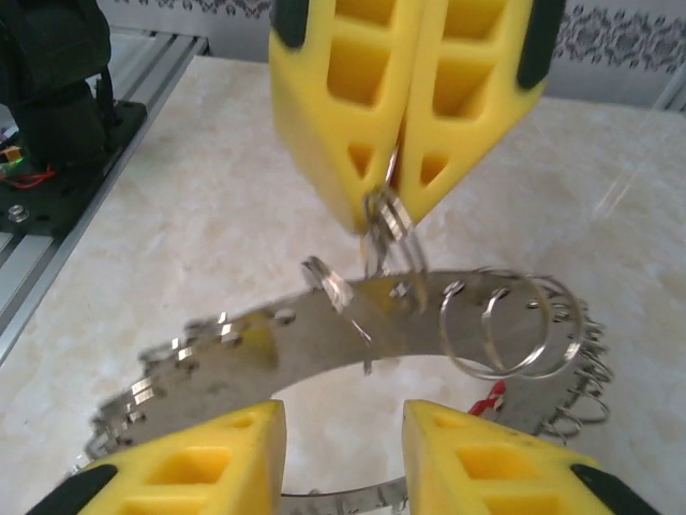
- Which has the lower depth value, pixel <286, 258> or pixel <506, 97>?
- Pixel <506, 97>
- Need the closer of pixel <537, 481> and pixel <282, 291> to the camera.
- Pixel <537, 481>
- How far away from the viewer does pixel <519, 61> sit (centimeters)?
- About 7.5 cm
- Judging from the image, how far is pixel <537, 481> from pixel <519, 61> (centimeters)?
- About 7.0 cm
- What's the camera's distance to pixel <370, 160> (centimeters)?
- About 7.9 cm
